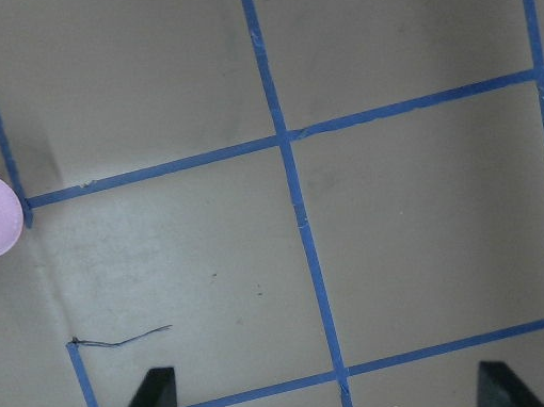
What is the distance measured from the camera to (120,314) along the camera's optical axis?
483 mm

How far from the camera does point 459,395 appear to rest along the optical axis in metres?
0.495

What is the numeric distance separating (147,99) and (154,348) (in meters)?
0.239

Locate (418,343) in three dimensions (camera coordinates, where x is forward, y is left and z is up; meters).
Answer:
(0.485, -0.144, -0.138)

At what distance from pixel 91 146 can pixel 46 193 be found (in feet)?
0.201

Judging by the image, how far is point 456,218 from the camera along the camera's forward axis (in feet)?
1.516

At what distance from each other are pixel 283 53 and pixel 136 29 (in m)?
0.130

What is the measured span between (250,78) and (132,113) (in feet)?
0.360

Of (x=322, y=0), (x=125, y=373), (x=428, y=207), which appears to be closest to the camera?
(x=322, y=0)

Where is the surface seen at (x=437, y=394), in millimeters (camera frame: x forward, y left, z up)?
(495, -166, -192)

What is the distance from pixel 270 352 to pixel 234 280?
0.081 metres

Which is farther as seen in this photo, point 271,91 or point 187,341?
point 187,341

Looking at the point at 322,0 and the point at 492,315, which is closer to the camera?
the point at 322,0

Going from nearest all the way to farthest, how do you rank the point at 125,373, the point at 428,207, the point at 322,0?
the point at 322,0
the point at 428,207
the point at 125,373

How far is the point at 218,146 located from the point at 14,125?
183 mm

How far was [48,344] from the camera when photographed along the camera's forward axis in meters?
0.489

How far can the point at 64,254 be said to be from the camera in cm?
47.2

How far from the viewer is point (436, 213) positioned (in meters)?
0.461

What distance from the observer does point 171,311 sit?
1.581ft

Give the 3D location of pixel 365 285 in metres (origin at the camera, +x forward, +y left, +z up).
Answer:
(0.475, -0.090, -0.078)

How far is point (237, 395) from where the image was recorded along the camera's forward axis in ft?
1.631

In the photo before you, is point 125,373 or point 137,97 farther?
point 125,373

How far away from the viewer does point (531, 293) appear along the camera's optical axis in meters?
0.475
